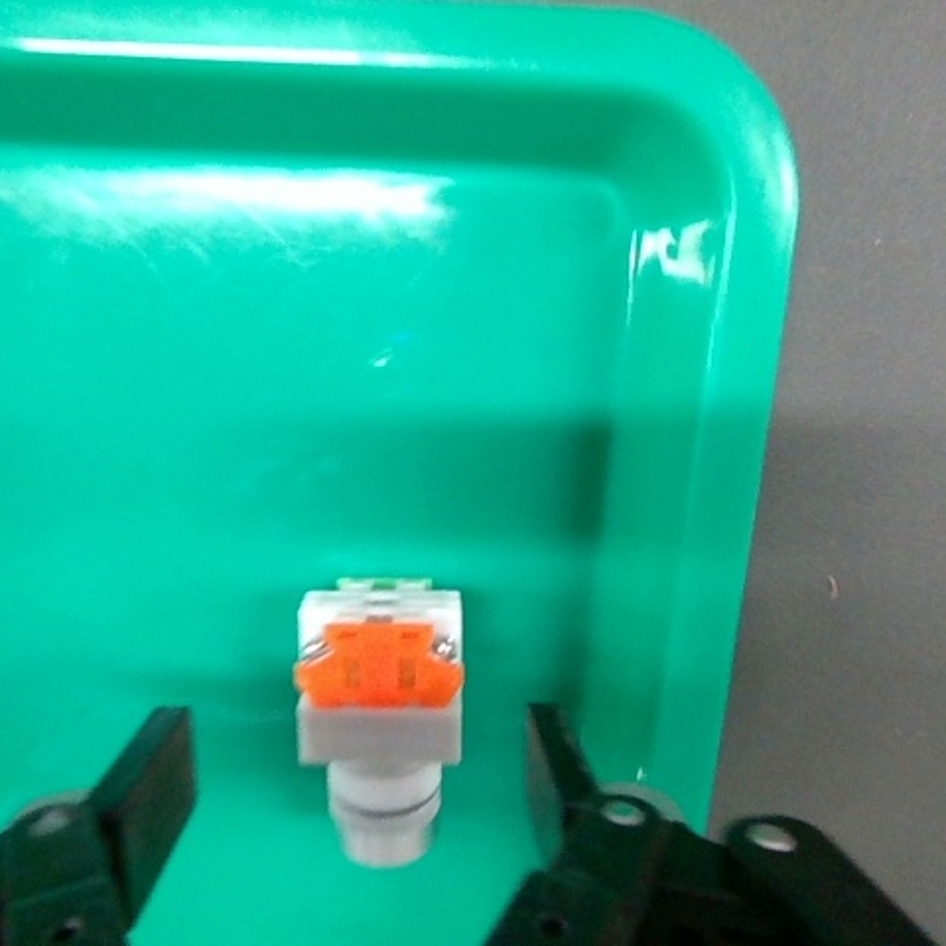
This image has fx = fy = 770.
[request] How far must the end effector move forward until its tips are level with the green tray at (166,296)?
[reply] Something like 2.3 centimeters.
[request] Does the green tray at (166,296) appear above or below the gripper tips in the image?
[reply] In the image, the green tray at (166,296) is above the gripper tips.
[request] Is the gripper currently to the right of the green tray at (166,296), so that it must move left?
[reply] yes
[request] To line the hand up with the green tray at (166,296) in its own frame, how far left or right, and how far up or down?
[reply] The gripper should go 4.6 centimeters to the left and 10.4 centimeters up.
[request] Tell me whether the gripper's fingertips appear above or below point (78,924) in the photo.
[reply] In the photo, the gripper's fingertips are above point (78,924).
